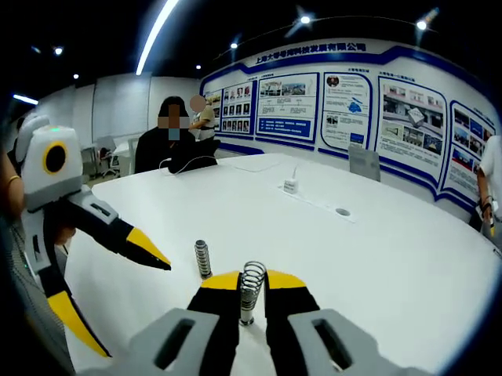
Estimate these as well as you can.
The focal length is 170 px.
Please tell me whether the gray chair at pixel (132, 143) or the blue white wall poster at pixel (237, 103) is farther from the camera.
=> blue white wall poster
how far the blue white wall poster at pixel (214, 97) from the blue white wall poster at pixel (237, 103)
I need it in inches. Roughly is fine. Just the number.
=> 40
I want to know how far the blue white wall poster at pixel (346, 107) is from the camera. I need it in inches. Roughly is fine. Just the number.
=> 64
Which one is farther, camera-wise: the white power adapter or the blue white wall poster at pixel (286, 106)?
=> blue white wall poster
